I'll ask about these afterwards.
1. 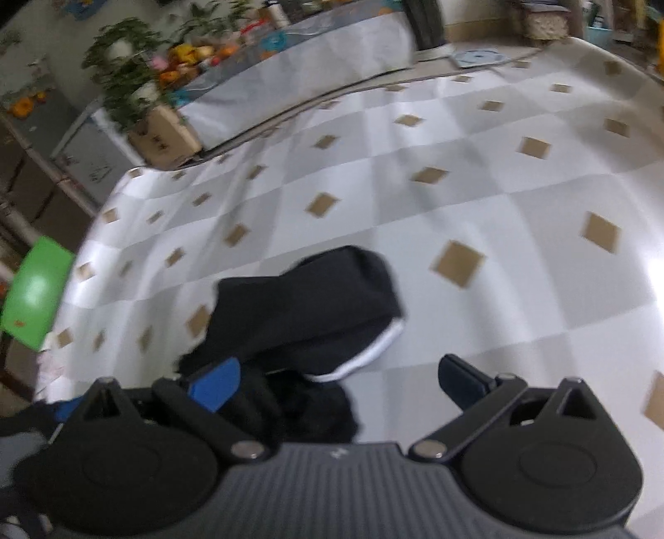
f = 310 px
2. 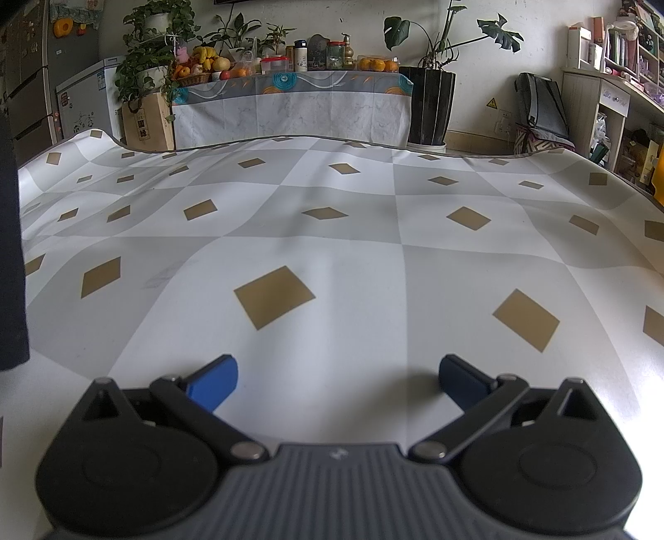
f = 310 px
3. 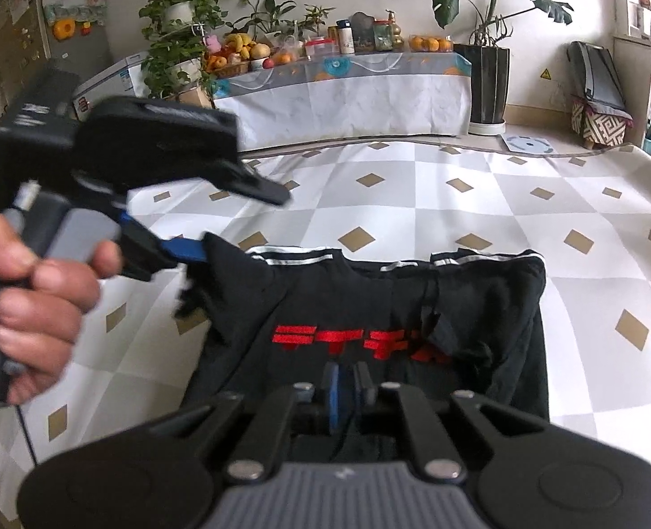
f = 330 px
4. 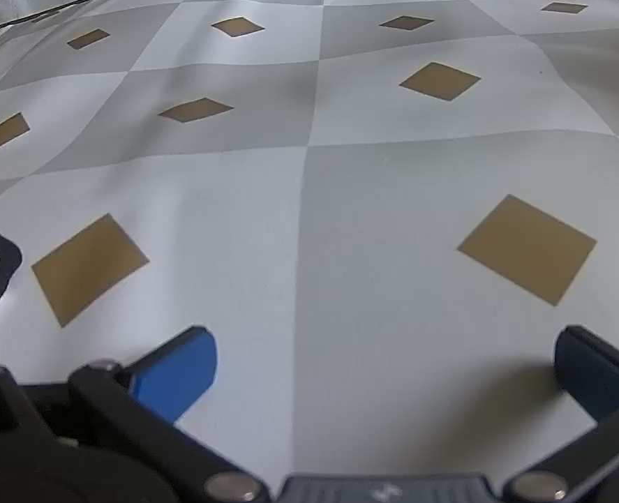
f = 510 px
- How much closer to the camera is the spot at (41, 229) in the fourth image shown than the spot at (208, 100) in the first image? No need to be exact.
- 106 centimetres.
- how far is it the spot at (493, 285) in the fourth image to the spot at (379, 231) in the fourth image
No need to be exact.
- 5 centimetres.
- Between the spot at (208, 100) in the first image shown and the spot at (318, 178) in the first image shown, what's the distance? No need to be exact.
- 126 centimetres.
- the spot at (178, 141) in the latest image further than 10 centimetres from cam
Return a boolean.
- True
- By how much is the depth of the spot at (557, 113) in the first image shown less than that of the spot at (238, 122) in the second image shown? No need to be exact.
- 97 centimetres.
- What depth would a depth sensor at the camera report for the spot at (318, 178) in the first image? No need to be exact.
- 51 centimetres.
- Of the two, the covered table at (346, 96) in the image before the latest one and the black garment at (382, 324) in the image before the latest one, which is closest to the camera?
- The black garment.
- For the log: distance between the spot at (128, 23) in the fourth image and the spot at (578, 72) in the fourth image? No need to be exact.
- 47 centimetres.
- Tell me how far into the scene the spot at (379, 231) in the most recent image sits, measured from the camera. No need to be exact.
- 20 centimetres.
